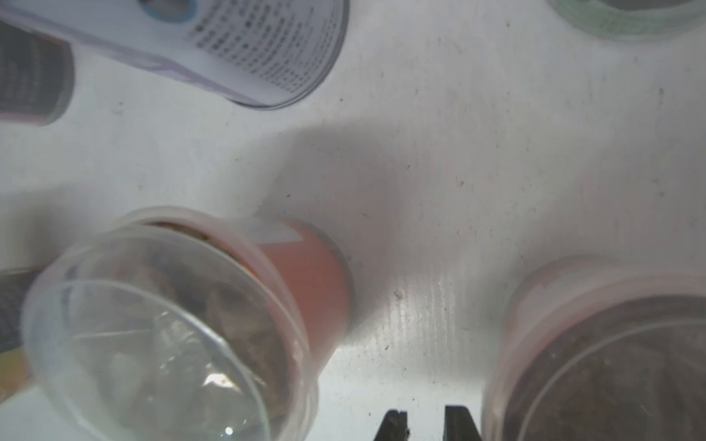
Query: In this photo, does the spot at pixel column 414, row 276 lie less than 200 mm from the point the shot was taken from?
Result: yes
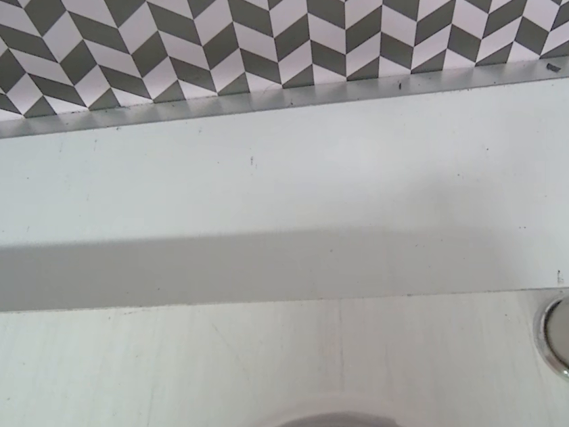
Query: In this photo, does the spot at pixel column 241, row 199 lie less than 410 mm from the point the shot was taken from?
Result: yes
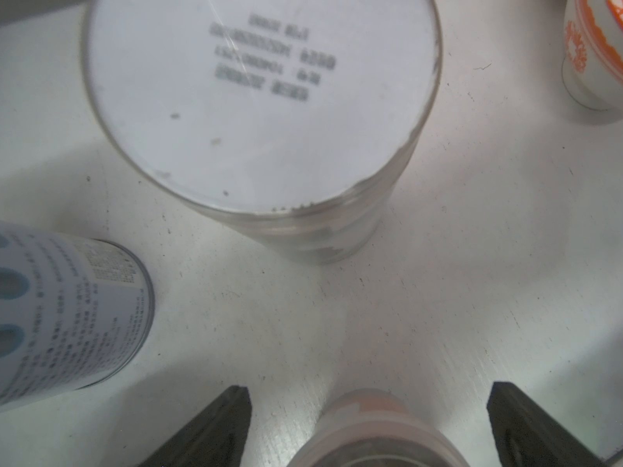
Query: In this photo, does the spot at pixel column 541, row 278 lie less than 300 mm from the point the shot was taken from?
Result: yes
